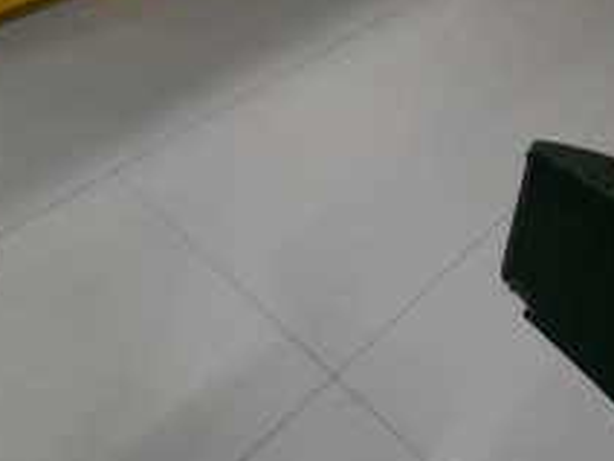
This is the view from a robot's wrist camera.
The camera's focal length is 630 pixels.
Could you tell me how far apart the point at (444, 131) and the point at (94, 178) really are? about 0.119 metres
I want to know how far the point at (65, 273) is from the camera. about 0.164 metres
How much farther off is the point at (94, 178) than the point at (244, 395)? about 0.036 metres
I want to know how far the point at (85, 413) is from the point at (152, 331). about 0.026 metres
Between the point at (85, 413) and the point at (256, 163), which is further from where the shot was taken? the point at (256, 163)
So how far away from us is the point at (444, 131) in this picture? about 0.225 metres
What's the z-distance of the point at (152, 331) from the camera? about 0.157 metres
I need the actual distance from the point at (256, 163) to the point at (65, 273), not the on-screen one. about 0.071 metres
